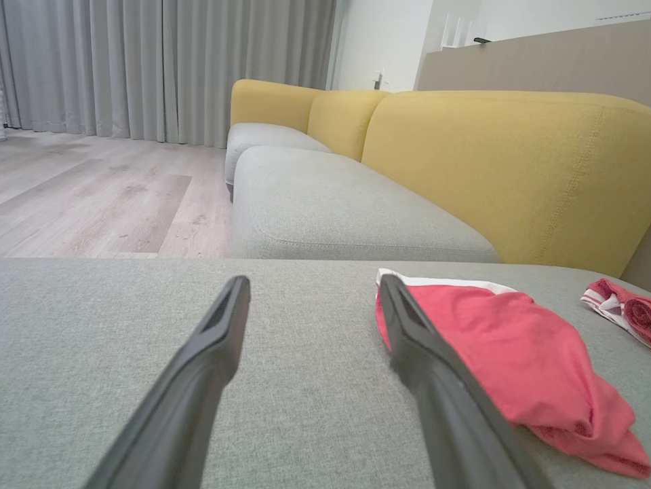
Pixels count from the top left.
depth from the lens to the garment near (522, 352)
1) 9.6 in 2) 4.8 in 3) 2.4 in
1

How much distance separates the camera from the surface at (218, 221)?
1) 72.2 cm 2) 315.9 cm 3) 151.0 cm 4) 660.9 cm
3

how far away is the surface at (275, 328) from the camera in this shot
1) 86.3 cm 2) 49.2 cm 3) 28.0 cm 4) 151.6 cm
3

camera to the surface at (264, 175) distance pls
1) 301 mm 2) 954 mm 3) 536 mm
2

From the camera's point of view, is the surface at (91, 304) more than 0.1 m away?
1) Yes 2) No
1

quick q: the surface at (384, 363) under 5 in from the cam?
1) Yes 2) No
2

